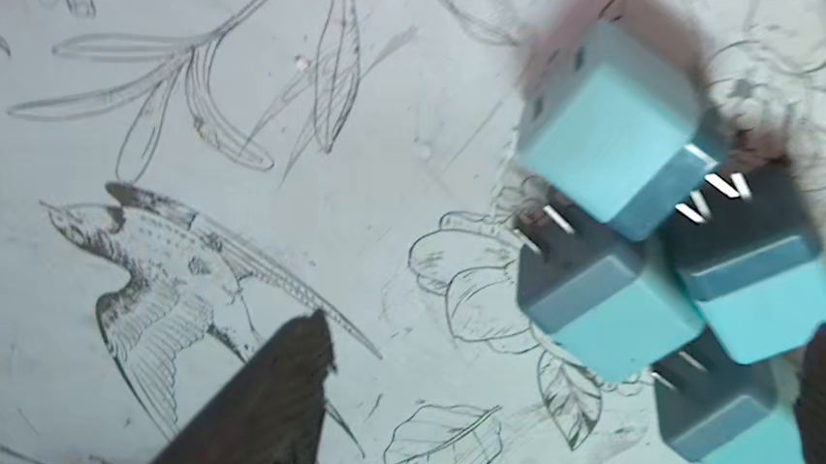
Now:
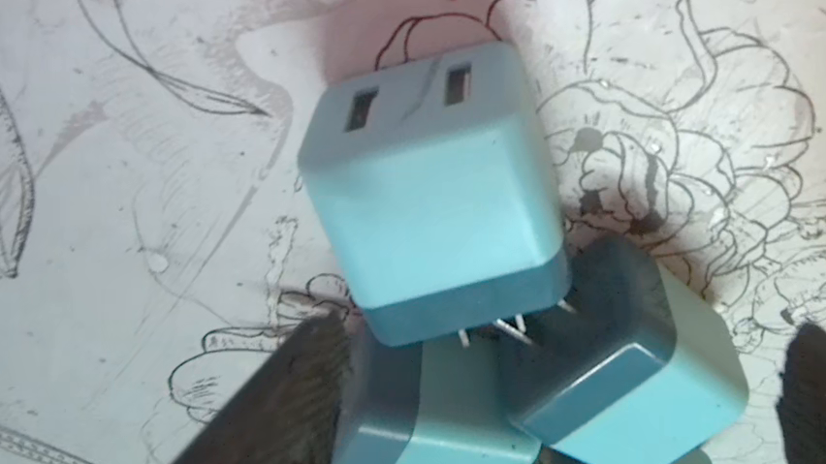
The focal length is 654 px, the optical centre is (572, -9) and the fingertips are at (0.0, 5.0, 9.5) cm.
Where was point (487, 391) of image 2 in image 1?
[656, 270]
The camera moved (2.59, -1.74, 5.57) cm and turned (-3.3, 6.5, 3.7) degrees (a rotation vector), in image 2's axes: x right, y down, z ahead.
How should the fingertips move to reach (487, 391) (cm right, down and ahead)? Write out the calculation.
Same point in image 1: (656, 270)
Lens distortion: small
Without the rotation = (656, 270) rotated by (3.3, -6.5, -3.7) degrees = (596, 221)
Parallax in y = 221 - 391 = -170 px
Pixels from centre = 221 - (-9) = 230 px
Depth = (focal length * move down - pixels from centre * move ahead) / parallax = (654 * (-1.74) - 230 * 5.57) / (-170) = (-1137.96 - 1281.1) / (-170) = -2419.06 / (-170) = 14.2 cm
Right of the camera ~ -1.8 cm
Down from the camera ~ 8.2 cm
Offset = (right, down, depth) - fingertips = (-1.8, 8.2, 14.2) - (0.0, 5.0, 9.5) = (-1.8, 3.2, 4.7) cm
Is that point where the fingertips would close? no
